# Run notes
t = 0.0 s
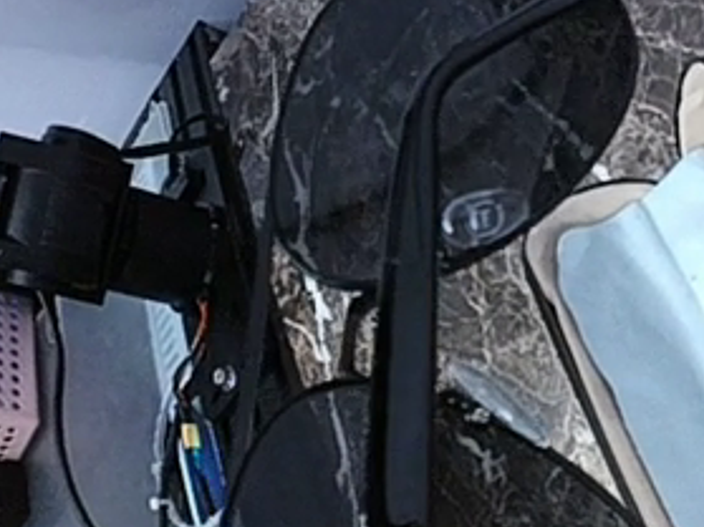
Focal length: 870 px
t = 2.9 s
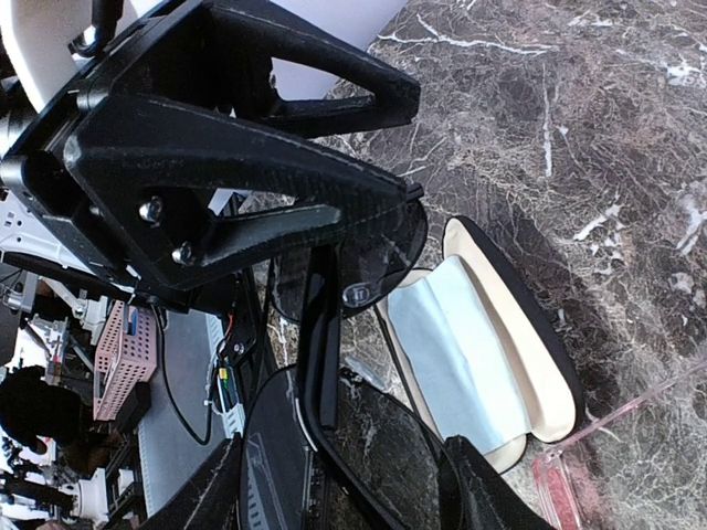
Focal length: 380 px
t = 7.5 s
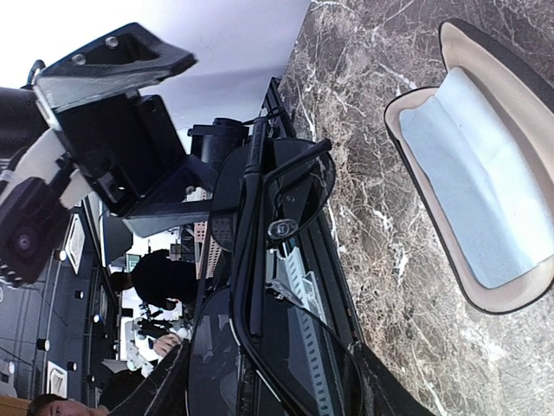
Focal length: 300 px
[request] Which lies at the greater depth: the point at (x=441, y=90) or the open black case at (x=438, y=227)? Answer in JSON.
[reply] {"value": "point at (x=441, y=90)"}
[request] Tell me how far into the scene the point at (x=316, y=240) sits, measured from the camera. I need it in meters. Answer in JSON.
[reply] {"value_m": 0.372}
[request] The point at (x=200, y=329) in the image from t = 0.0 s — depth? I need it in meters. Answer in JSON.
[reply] {"value_m": 0.505}
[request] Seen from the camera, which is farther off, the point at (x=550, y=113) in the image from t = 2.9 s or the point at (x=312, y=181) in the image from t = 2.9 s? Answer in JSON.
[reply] {"value": "point at (x=550, y=113) in the image from t = 2.9 s"}
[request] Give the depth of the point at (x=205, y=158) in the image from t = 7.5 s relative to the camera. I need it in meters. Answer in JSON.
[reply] {"value_m": 0.412}
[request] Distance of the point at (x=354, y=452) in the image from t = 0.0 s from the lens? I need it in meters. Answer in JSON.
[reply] {"value_m": 0.088}
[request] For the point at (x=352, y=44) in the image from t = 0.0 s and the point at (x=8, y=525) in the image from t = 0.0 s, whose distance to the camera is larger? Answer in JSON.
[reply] {"value": "point at (x=8, y=525) in the image from t = 0.0 s"}
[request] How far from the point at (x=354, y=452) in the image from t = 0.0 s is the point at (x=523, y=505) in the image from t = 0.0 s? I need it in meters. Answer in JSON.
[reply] {"value_m": 0.237}
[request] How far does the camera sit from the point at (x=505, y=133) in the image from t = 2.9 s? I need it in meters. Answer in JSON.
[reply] {"value_m": 0.282}
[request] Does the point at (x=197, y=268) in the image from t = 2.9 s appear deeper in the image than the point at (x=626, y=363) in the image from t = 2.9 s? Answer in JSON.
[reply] {"value": false}
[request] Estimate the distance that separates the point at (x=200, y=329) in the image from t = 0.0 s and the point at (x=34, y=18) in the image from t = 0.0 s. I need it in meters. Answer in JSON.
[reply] {"value_m": 0.290}
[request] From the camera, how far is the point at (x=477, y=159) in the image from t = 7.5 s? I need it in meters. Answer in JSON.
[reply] {"value_m": 0.153}
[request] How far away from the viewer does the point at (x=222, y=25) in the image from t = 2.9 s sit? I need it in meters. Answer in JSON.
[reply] {"value_m": 0.105}
